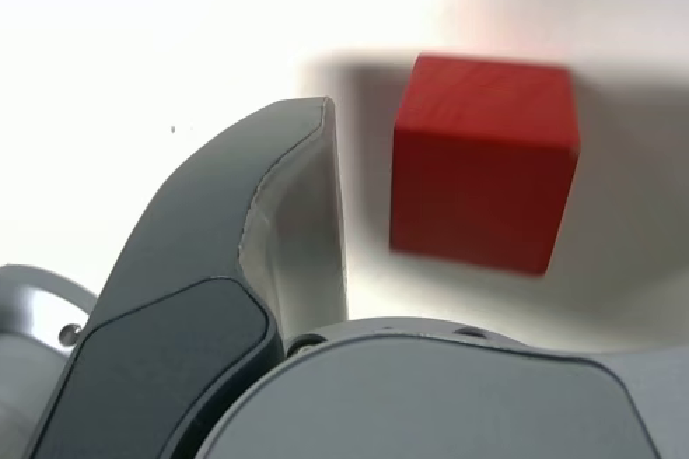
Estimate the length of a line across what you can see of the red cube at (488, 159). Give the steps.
Physical span ≈ 4.0 cm
Endpoints: (394, 143), (572, 175)
Apparent span = √((572 - 394)² + (175 - 143)²) = 181 px
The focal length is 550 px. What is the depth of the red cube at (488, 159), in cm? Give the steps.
Distance = focal length × physical span / apparent span = 550 × 4.0 / 181 = 12.2 cm
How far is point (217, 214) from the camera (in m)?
0.09
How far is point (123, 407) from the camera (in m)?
0.06
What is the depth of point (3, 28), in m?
0.20
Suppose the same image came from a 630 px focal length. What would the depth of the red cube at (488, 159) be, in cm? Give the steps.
Distance = focal length × physical span / apparent span = 630 × 4.0 / 181 = 13.9 cm
